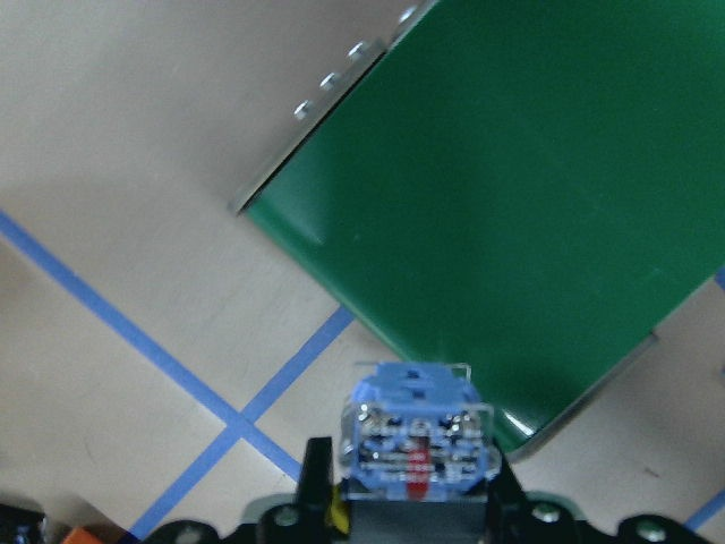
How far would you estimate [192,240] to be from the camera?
0.267 meters

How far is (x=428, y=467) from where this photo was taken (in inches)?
4.89

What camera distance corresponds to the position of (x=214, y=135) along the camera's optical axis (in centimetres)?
25.7

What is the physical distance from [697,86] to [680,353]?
6.21 inches

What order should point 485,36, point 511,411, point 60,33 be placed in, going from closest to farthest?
point 485,36 < point 511,411 < point 60,33

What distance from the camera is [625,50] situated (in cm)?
18.6

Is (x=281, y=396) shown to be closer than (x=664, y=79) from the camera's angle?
No

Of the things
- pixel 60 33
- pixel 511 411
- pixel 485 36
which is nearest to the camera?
pixel 485 36

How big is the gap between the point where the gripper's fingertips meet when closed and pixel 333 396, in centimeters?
13.0

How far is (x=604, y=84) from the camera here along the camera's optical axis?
188mm

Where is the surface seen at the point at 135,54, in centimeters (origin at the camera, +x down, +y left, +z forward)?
(-10.3, 11.0, 24.9)

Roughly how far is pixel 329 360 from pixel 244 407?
54 mm

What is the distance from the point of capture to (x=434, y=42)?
0.183 m

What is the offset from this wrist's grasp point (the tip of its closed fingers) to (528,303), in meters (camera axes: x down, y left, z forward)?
(-0.046, -0.051, 0.043)

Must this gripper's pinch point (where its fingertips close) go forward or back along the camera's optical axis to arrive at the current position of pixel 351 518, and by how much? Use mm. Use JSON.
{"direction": "back", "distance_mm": 34}

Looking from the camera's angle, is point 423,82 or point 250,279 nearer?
point 423,82

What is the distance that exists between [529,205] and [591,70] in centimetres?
5.2

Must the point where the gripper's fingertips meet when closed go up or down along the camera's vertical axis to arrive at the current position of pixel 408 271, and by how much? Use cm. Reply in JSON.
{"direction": "up", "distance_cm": 5.8}

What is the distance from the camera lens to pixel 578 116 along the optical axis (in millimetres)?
190

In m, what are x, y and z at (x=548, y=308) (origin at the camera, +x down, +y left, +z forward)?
(0.015, -0.071, 0.204)

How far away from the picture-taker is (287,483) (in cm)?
29.7

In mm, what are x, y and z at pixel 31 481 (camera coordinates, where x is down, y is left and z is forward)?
(118, 189, 292)

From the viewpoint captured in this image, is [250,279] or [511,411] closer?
[511,411]

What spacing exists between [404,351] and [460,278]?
0.037m

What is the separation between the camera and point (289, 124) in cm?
25.7

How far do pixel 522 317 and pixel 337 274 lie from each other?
74 millimetres

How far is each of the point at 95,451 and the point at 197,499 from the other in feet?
0.204
